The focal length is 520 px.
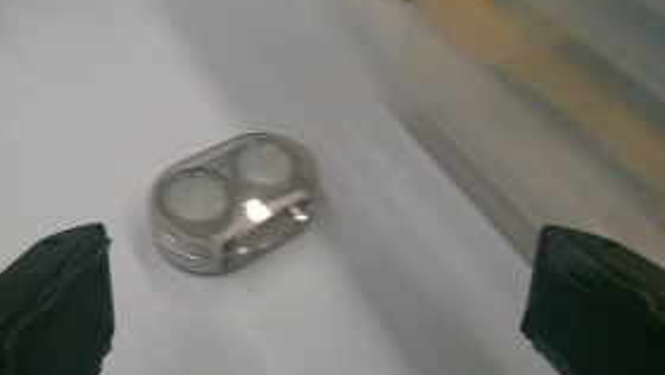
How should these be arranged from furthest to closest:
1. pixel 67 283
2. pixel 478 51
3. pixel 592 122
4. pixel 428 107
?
pixel 428 107 → pixel 478 51 → pixel 592 122 → pixel 67 283

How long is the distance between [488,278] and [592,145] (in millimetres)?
59

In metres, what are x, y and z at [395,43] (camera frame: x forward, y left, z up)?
(0.286, -0.033, 0.077)

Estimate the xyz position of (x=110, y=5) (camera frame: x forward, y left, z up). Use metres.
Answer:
(0.266, 0.117, 0.096)

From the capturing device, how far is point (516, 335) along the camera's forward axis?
0.180 meters

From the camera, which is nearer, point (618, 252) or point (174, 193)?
point (618, 252)

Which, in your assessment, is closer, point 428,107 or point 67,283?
point 67,283

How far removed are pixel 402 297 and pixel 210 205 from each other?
0.241 feet

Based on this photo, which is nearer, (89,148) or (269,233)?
(269,233)

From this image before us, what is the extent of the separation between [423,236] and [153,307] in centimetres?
10.3

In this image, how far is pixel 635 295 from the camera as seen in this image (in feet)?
0.250

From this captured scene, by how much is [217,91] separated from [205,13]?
66 millimetres

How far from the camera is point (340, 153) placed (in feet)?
0.732

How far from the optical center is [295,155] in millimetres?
194

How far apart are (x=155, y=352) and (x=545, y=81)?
14.5 cm

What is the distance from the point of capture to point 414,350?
0.554 feet

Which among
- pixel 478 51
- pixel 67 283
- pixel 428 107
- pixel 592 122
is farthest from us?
pixel 428 107

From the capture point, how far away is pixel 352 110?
0.243 metres

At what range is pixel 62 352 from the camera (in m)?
0.069

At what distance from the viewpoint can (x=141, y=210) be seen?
184 mm

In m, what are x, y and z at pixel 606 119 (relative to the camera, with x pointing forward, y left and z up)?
(0.153, -0.075, 0.018)

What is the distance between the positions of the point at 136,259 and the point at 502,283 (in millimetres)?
131

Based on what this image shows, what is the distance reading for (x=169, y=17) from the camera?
0.876 feet
